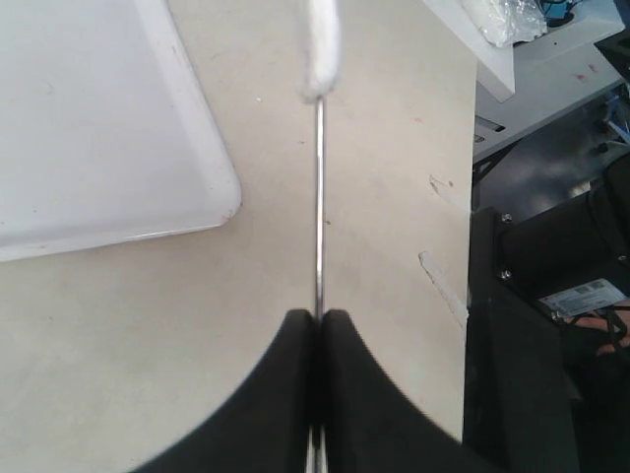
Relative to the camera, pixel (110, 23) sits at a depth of 0.329 metres.
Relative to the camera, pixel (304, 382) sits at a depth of 0.084 metres.
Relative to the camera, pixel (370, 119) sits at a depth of 0.467 metres.
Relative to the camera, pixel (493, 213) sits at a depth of 0.471 metres.
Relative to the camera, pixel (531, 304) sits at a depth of 0.432 metres.
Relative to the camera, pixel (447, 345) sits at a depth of 0.380 metres.
